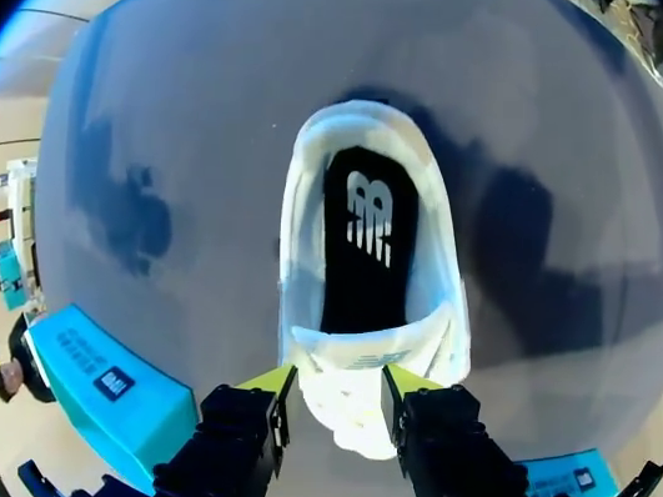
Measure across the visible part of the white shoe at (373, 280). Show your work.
Real size ≈ 9.2 cm
Opposite edges: (280, 280), (460, 280)
Size in pixels = 460 - 280 = 180 px
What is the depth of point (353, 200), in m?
0.158
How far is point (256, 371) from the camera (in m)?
0.264
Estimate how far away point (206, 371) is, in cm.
28.1
